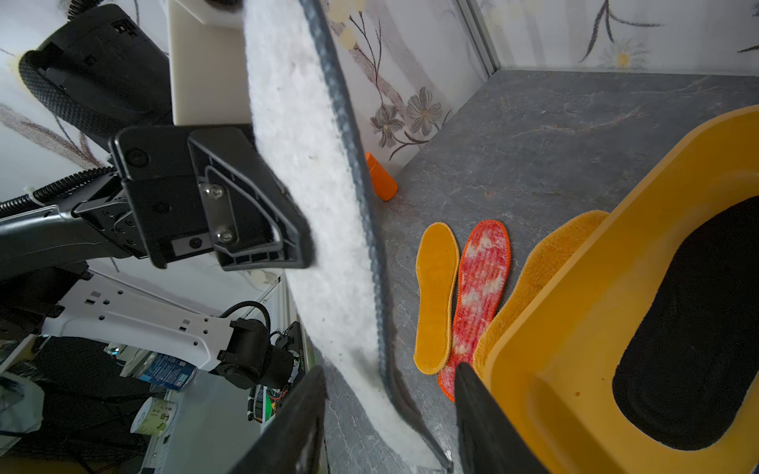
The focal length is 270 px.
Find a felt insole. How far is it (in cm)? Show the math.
Position in the image: (436, 257)
Opposite edges: (426, 373), (441, 222)
Apparent size = sqrt((441 - 426)^2 + (373 - 222)^2) = 152 px
True size: about 23.9 cm
Distance = focal length * true size / apparent size = 270 * 23.9 / 152 = 42.5 cm
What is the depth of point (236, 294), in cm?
76.7
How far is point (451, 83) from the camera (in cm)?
70.8
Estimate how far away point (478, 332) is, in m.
0.342
